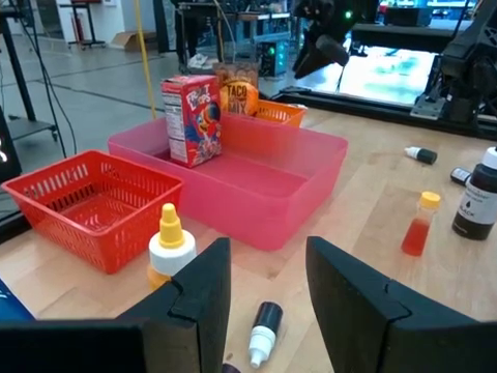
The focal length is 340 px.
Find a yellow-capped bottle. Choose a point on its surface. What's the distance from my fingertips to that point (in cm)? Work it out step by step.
Where the fingertips would meet: at (266, 248), depth ≈ 11.0 cm
Yellow-capped bottle: at (172, 245), depth ≈ 18.9 cm
Ahead = object depth − fingertip depth = 18.9 − 11.0 = 7.9 cm
Right of the fingertips ≈ -4.6 cm
Down from the fingertips ≈ 1.2 cm
Total distance = √(ahead² + right² + down²) = √(7.9² + (-4.6)² + 1.2²) = 9.2 cm
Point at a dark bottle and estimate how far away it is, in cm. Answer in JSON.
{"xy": [492, 179], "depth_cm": 32.1}
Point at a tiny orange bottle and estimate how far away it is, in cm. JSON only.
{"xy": [413, 244], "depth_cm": 32.9}
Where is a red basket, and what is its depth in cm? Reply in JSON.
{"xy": [89, 200], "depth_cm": 40.5}
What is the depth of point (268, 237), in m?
0.328
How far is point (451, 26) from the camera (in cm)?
101.5
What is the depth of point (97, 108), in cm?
337.9
